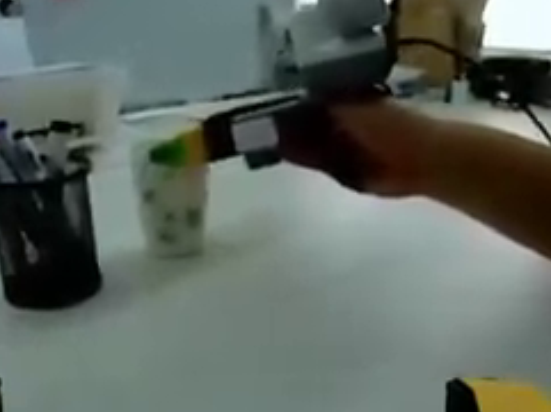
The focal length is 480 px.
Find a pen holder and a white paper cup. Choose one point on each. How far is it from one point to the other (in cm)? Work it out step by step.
Pen holder: pixel (42, 220), depth: about 31.7 cm
White paper cup: pixel (168, 191), depth: about 39.5 cm
Offset in the image plane: about 8.3 cm
Depth offset = 39.5 - 31.7 = 7.8 cm
Straight-line distance = sqrt(offset in the image plane^2 + depth offset^2) = sqrt(8.3^2 + 7.8^2) = 11.4 cm
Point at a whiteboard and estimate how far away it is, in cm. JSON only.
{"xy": [163, 3], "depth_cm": 139.8}
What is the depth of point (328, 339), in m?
0.283
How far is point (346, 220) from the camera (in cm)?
47.9
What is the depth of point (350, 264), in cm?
38.1
